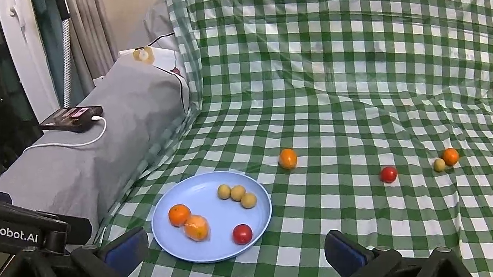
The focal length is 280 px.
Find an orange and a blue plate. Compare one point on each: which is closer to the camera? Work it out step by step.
Orange: at (178, 214), depth ≈ 44.0 cm
Blue plate: at (197, 192), depth ≈ 50.8 cm
Compare the depths: 44.0 < 50.8
Closer: orange
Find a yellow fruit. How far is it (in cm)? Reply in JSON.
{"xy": [248, 201], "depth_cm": 45.7}
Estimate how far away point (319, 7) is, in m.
0.636
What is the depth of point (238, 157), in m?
0.583
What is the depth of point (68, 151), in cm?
42.6
